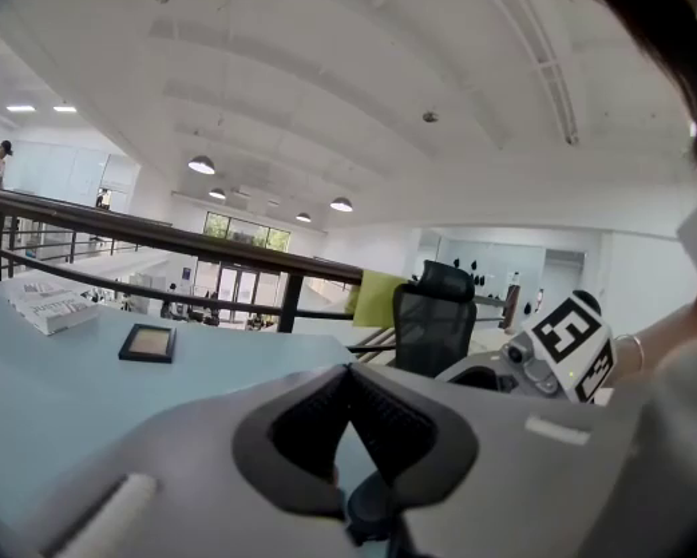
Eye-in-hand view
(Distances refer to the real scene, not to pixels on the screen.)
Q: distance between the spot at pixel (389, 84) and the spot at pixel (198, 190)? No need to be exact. 515 centimeters
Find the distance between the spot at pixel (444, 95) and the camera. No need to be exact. 192 centimeters
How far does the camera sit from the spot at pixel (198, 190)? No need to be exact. 432 centimeters
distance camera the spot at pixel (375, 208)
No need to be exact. 456 centimeters
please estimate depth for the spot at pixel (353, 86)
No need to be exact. 214 centimeters
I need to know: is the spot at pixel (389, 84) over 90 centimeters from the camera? Yep
